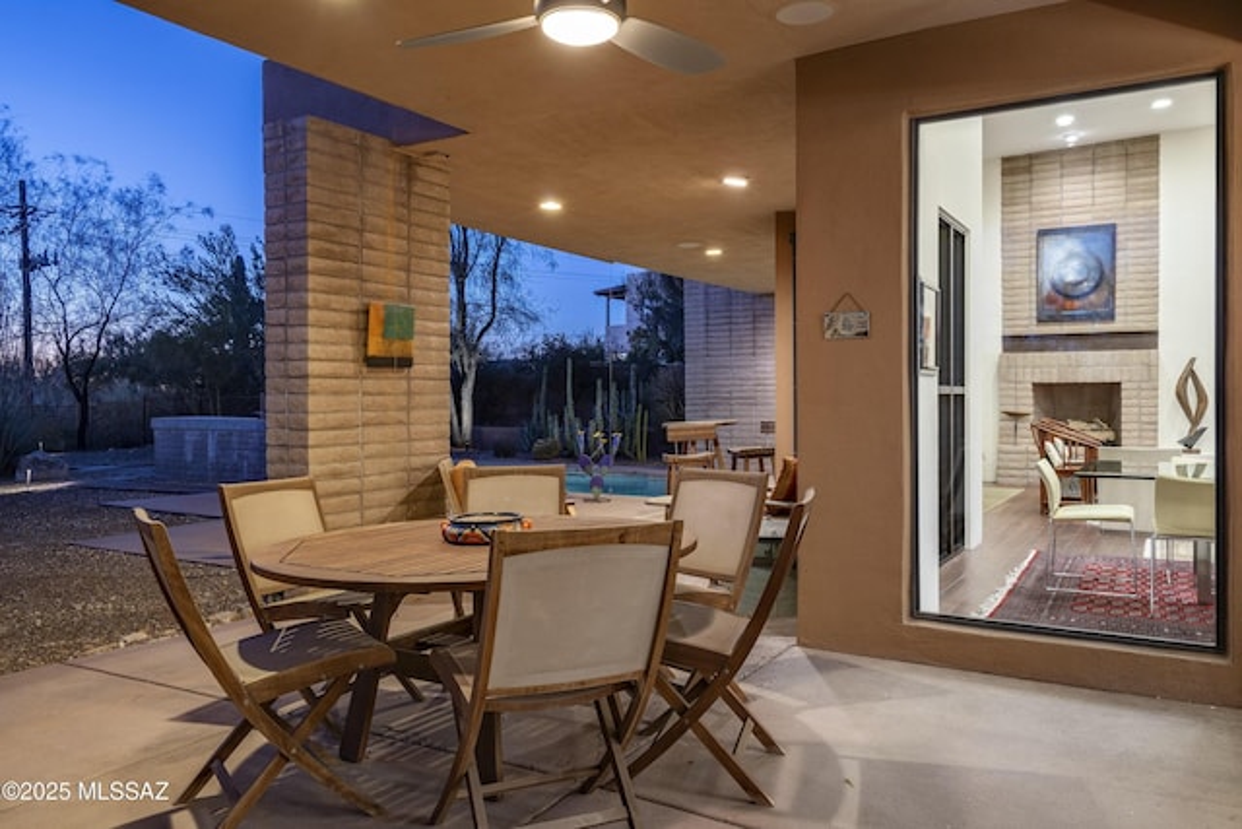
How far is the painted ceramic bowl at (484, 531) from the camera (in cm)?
266.4
